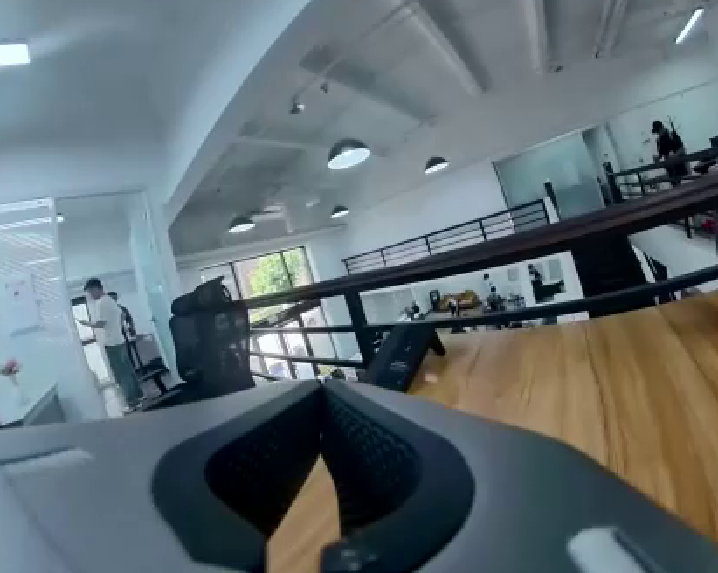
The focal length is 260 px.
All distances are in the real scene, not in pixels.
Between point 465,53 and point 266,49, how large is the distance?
4153 mm

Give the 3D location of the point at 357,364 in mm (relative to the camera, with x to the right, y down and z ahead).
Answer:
(-5, 373, 1259)

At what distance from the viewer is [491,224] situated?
5.676 m

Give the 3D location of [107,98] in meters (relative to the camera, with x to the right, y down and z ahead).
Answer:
(-2.569, -1.901, 1.574)

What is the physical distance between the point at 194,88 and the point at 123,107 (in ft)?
4.373

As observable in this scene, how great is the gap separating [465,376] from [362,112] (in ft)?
16.059

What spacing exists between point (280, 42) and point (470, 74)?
178.71 inches

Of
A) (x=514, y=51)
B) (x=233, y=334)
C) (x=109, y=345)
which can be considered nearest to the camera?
(x=233, y=334)

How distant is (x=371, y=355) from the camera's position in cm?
118.1

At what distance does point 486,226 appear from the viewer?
577.7 centimetres

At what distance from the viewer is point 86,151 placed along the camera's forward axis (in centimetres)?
157.2

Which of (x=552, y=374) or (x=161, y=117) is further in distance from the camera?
(x=161, y=117)

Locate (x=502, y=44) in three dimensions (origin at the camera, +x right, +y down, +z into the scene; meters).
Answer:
(2.536, -3.858, 3.103)

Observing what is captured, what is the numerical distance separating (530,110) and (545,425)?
6465 millimetres

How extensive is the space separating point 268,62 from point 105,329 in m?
3.362

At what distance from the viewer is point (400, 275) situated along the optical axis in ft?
3.128

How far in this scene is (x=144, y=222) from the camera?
2.205 meters

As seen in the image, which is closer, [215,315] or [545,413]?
[545,413]

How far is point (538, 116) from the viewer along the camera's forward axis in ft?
14.278

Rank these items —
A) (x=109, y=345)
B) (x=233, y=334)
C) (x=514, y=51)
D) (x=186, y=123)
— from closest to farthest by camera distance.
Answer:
(x=233, y=334) → (x=186, y=123) → (x=109, y=345) → (x=514, y=51)

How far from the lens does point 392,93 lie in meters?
3.928

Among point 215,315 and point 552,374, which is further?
point 215,315

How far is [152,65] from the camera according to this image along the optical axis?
1.593m
